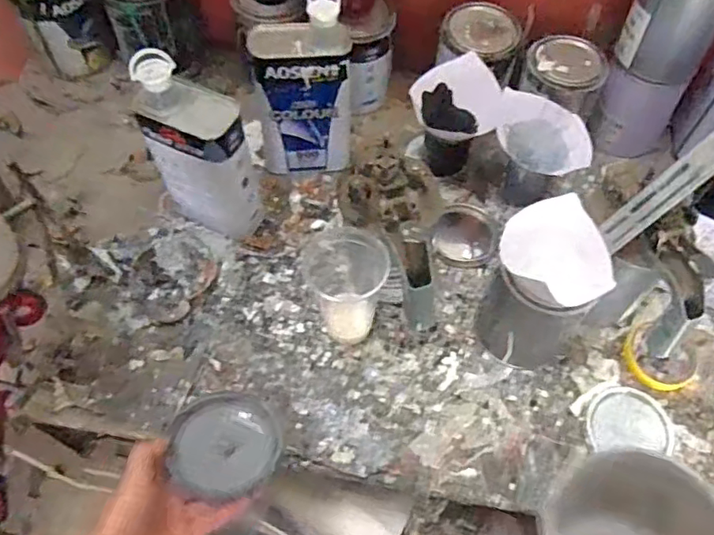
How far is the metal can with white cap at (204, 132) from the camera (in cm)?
68.6
